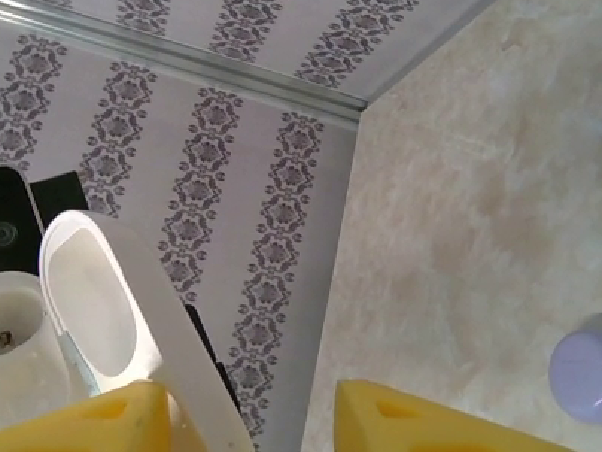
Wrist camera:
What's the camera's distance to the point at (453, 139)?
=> 22.6 inches
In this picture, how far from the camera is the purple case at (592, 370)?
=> 12.9 inches
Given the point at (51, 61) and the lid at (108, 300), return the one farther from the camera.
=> the point at (51, 61)
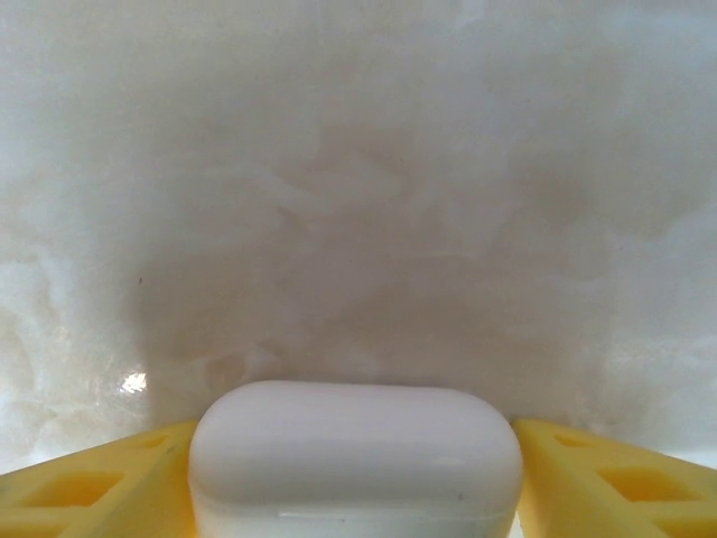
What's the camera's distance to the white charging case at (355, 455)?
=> 2.8 inches
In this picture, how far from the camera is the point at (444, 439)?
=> 2.9 inches
